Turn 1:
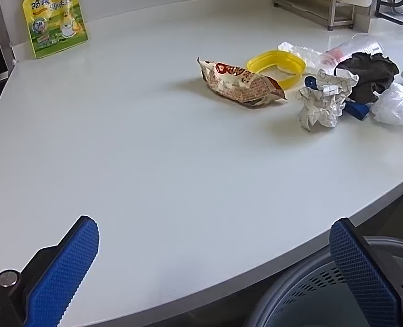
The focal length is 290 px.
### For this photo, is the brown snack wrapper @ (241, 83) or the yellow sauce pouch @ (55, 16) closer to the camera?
The brown snack wrapper.

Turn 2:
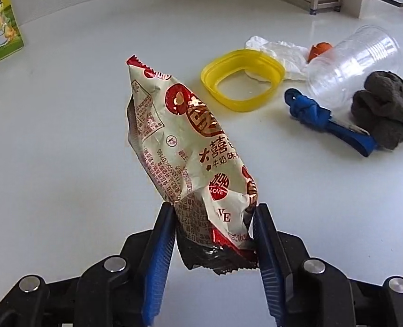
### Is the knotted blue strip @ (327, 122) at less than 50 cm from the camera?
Yes.

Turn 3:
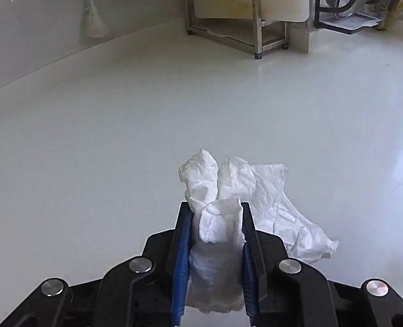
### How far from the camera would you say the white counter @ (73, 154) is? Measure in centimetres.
31.6 cm.

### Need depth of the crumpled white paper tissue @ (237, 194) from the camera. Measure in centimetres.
12.3 cm.

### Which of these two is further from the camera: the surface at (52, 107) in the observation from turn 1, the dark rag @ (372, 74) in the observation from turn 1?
The surface at (52, 107) in the observation from turn 1.

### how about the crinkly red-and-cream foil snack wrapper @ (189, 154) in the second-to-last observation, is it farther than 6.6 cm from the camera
Yes.

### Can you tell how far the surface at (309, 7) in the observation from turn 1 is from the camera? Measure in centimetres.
57.2 cm.

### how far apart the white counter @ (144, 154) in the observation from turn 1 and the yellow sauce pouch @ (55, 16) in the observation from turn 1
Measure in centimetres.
43.9 cm.

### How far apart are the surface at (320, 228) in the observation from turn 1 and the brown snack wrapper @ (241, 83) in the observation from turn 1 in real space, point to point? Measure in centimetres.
20.6 cm.

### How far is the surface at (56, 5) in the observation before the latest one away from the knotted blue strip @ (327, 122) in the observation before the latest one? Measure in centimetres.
50.1 cm.

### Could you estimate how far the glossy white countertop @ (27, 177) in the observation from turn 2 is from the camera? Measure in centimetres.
21.8 cm.

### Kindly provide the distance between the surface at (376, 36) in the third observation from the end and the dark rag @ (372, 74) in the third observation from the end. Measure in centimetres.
36.1 cm.

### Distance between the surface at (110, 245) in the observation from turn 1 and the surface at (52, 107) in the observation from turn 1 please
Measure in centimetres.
25.0 cm.

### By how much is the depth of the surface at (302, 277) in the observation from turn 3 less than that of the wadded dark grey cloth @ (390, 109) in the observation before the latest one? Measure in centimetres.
11.1 cm.

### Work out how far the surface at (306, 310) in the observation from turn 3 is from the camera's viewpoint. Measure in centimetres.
6.1 cm.

